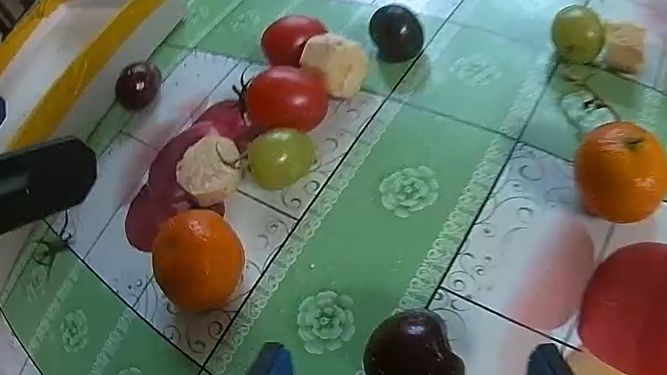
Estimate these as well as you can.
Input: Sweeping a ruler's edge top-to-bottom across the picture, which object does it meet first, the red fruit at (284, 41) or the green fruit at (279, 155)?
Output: The red fruit
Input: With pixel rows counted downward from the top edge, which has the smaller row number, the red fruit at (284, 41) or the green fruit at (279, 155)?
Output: The red fruit
